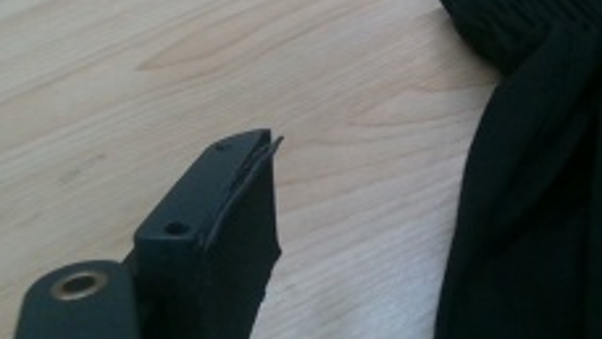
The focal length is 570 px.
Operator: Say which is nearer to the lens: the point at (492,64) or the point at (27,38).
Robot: point at (492,64)
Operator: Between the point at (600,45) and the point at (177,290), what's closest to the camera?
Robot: point at (177,290)
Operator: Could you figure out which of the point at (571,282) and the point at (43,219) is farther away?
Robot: point at (43,219)
